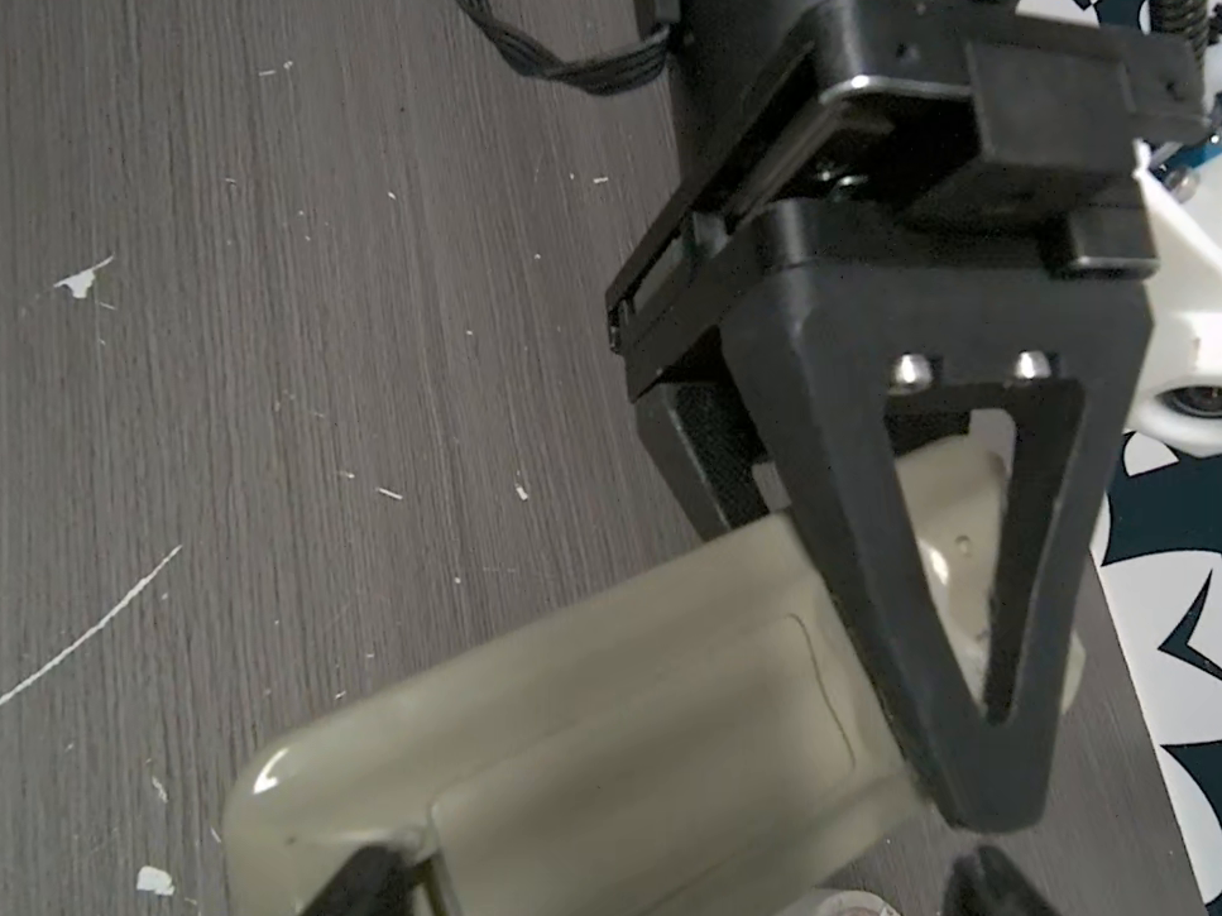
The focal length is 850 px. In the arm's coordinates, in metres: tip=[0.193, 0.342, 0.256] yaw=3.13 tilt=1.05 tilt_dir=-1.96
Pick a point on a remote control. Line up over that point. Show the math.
Remote control: at (574, 766)
Where the gripper would land: (608, 890)
Gap right in the picture ≈ -0.006 m
Gap up in the picture ≈ 0.013 m
Picture right, in the arm's axes = (cos(yaw), sin(yaw)) = (cos(3.13), sin(3.13)) = (-1.000, 0.012)
Picture up, in the arm's axes = (-sin(yaw), cos(yaw)) = (-0.012, -1.000)
Move = gap right * picture right + gap up * picture up = -0.006 * (-1.000, 0.012) + 0.013 * (-0.012, -1.000) = (0.006, -0.013) m
Target = tip + move = (0.193, 0.342) + (0.006, -0.013) = (0.199, 0.329) m
Length of the move = sqrt(0.006^2 + (-0.013)^2) = 0.014 m
Lined up to begin with (within 0.02 m)? 0.014 < 0.02, so yes
